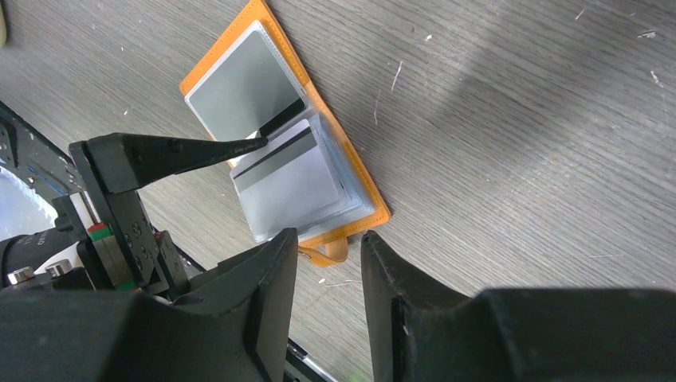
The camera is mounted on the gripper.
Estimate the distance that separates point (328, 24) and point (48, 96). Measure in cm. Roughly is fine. 35 centimeters
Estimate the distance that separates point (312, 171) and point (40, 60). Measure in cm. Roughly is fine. 33 centimeters
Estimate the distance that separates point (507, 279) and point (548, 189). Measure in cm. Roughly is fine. 6 centimeters
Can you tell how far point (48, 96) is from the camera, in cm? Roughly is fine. 36 centimeters
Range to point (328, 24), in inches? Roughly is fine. 8 inches
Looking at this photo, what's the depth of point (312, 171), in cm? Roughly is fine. 21 centimeters
